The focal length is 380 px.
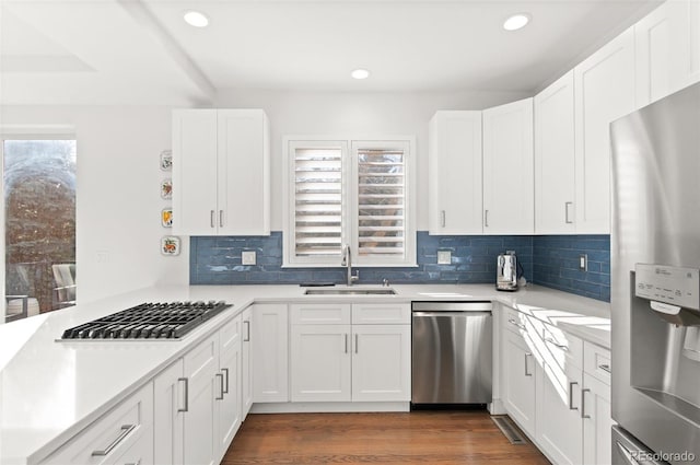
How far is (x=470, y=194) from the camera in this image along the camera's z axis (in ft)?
10.2

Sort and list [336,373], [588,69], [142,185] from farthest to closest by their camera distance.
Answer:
[142,185] > [336,373] > [588,69]

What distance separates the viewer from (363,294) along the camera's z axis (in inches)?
121

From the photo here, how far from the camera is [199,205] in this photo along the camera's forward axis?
3039 mm

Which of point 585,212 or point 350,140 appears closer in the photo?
point 585,212

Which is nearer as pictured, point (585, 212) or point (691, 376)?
point (691, 376)

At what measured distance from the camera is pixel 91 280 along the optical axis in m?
3.30

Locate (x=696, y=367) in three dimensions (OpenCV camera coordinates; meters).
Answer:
(0.91, 0.35, 0.99)

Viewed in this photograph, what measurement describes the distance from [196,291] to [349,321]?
125cm

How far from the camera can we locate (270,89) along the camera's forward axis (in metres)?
3.35

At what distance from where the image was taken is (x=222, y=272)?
3.37 meters

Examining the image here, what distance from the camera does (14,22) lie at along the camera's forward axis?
233 cm

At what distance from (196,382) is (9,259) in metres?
2.82

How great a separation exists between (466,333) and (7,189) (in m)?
4.06

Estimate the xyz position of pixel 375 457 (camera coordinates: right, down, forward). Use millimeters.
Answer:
(156, 1365, 2277)

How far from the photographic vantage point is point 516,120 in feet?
9.61

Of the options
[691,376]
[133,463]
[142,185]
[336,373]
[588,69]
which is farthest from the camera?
[142,185]

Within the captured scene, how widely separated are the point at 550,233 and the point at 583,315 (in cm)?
70

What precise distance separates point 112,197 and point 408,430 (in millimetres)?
3103

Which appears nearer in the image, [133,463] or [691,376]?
[691,376]

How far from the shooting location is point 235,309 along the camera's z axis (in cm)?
232

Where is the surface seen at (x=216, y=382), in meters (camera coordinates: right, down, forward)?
(-0.71, 0.79, 1.98)

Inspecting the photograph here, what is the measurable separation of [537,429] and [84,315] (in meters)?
2.66
